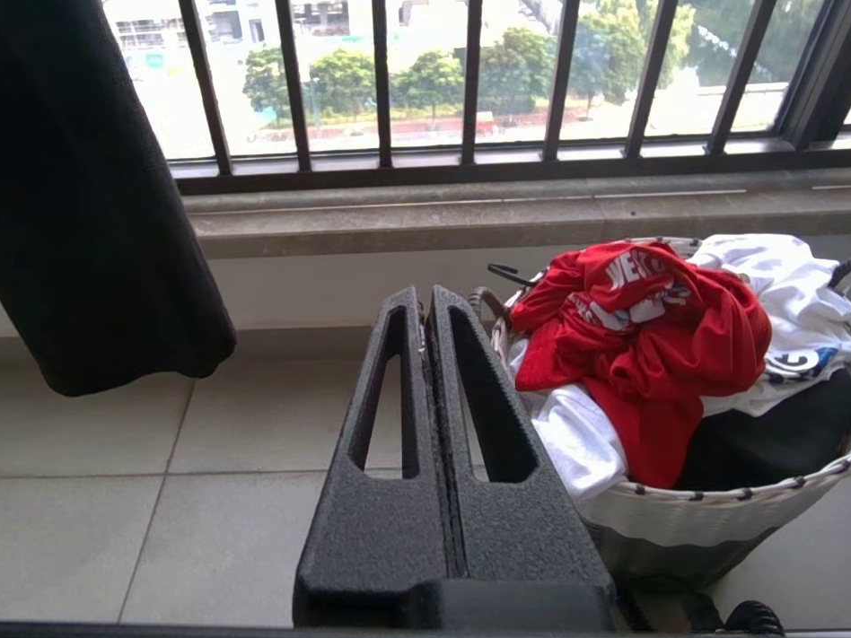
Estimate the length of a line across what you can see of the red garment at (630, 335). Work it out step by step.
Actual size ≈ 19.0 cm
Edges: (549, 270), (706, 395)
Size in pixels = √((706 - 549)² + (395 - 270)²) = 201 px
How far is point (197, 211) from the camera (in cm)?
93.3
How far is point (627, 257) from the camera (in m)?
0.50
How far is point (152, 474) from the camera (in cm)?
90.1
